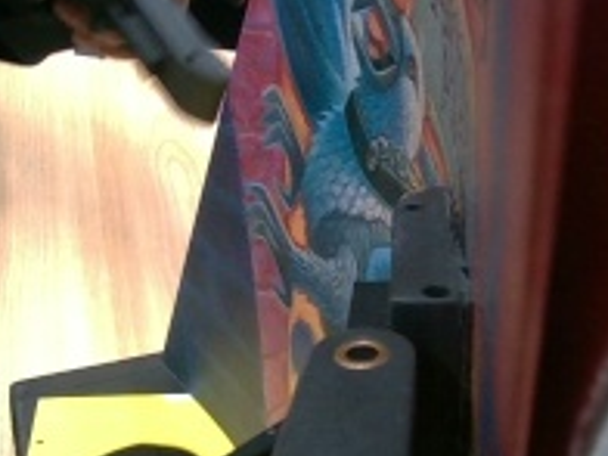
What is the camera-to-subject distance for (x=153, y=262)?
376 millimetres

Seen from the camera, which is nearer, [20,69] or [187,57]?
[187,57]

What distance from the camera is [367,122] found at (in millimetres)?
128

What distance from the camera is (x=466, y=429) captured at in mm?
79

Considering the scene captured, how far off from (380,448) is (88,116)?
441 mm

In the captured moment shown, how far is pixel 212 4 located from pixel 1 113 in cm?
20.8

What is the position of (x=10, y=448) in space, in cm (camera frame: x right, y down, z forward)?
(-10.9, 8.3, 28.2)

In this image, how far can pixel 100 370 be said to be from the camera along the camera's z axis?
27.1 cm

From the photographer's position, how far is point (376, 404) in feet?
0.214

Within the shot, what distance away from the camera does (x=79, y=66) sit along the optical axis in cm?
51.3

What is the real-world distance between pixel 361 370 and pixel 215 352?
0.542 ft

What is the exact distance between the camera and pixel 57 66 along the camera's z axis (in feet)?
1.661

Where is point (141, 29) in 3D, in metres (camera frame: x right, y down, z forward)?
(-0.046, -0.058, 0.205)

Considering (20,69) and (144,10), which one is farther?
(20,69)

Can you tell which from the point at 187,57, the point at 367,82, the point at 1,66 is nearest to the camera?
the point at 367,82

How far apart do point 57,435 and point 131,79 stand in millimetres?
336

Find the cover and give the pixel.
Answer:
[342, 131]

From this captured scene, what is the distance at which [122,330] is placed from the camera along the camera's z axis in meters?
0.336
